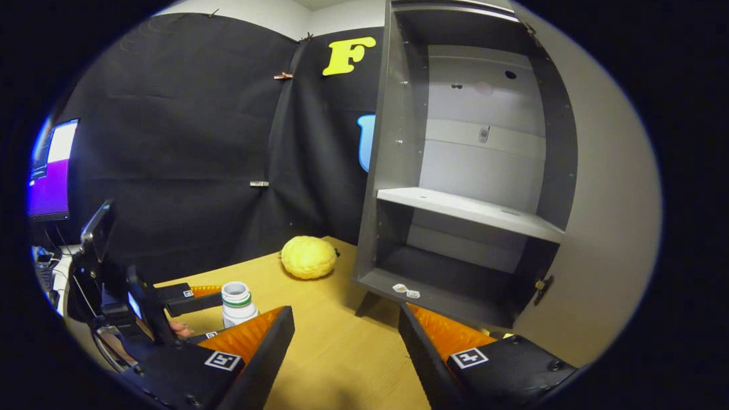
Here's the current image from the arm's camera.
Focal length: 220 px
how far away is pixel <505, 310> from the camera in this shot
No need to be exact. 331 mm
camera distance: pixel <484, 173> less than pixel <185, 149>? yes
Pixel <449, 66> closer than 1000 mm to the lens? yes
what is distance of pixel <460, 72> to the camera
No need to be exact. 493 mm
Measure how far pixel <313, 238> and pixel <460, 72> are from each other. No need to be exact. 754 mm
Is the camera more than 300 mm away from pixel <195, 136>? yes
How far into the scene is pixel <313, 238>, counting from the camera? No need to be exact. 621 mm
